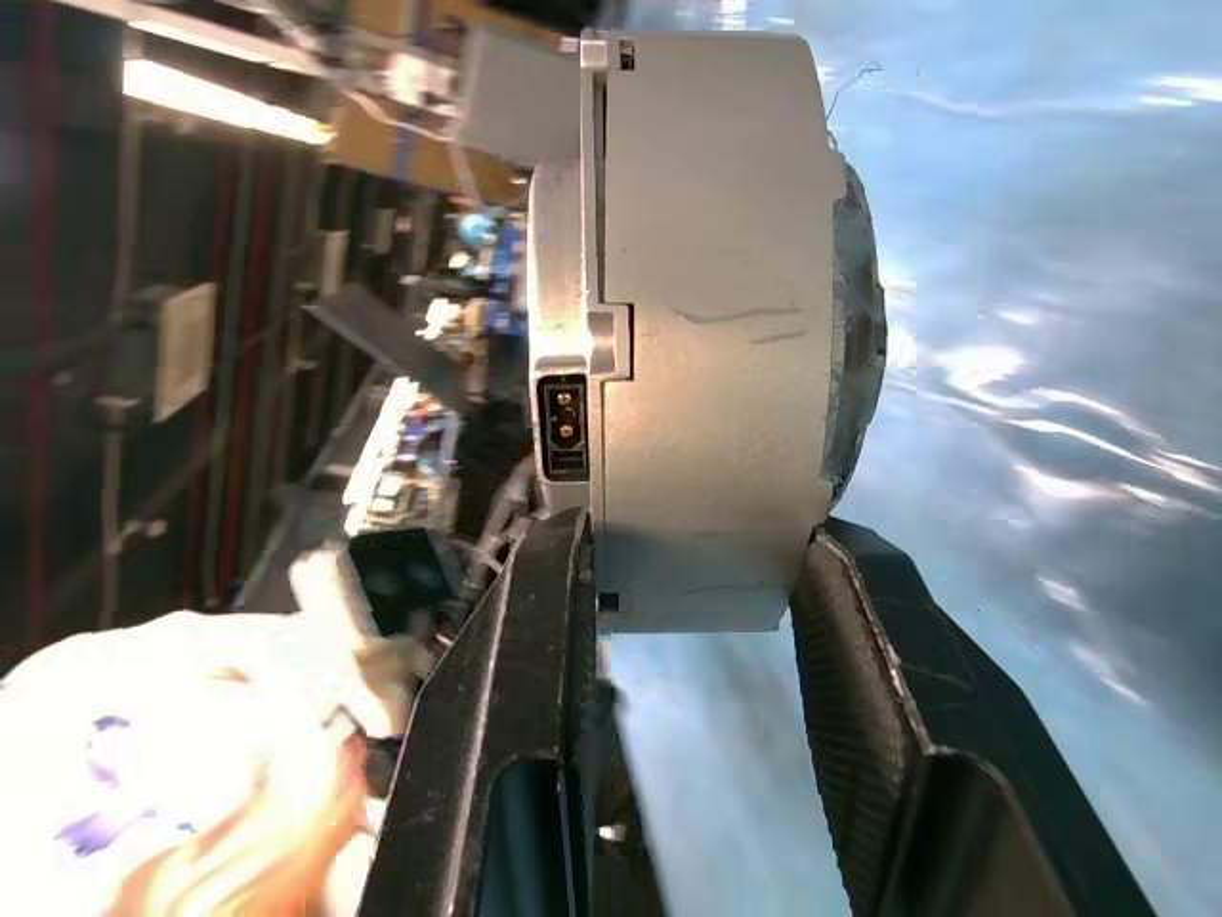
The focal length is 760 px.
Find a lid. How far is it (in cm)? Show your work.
Location: (858, 287)
Edge pixels: (852, 475), (863, 190)
Apparent size = sqrt((863 - 852)**2 + (475 - 190)**2) = 285 px
Real size ~ 3.3 cm
Distance from the camera = focal length * real size / apparent size = 760 * 3.3 / 285 = 8.8 cm
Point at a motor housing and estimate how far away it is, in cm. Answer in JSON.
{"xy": [707, 325], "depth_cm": 8.2}
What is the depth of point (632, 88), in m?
0.089
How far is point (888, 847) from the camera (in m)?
0.063
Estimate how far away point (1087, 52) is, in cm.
17.3
